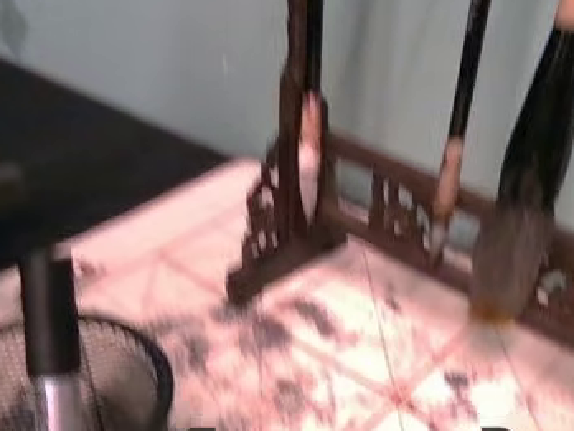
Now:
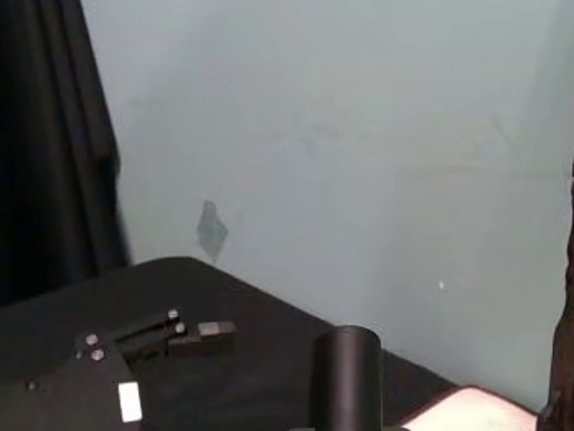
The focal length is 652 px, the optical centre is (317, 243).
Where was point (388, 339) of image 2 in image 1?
[181, 123]
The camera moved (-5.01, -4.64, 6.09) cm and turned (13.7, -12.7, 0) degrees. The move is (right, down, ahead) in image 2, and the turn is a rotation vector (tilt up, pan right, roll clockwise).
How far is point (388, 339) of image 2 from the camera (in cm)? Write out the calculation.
Match in image 1: (181, 123)
Lens distortion: small
Without the rotation = (181, 123) rotated by (-13.7, 12.7, 0) degrees = (329, 282)
Parallax in x = 329 − 388 = -59 px
Pixels from centre = 329 − 317 = 12 px
Depth = (focal length × move right − pixels from centre × move ahead) ÷ parallax = (652 × (-5.01) − 12 × 6.09) ÷ (-59) = (-3266.52 − 73.08) ÷ (-59) = -3339.6 ÷ (-59) = 56.6 cm
